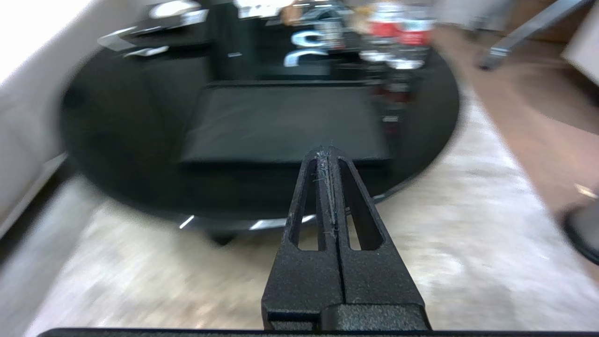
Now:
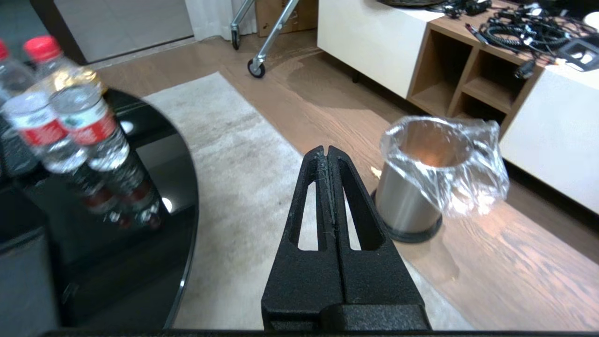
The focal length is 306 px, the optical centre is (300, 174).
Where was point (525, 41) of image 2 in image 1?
out of view
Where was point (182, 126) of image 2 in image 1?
hidden
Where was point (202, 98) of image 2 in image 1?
hidden
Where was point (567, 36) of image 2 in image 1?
out of view
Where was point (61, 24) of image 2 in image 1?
out of view
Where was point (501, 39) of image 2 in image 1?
out of view
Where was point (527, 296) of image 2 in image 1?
out of view
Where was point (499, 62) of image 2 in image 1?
out of view
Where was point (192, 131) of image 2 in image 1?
hidden
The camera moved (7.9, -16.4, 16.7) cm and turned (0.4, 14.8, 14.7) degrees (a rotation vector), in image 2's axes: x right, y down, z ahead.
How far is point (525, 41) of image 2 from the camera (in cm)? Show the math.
Same point in image 1: out of view, so can't triangulate
Depth ≈ 82.2 cm
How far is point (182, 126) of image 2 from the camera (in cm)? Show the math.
Same point in image 1: hidden, so can't triangulate
Depth ≈ 128.7 cm
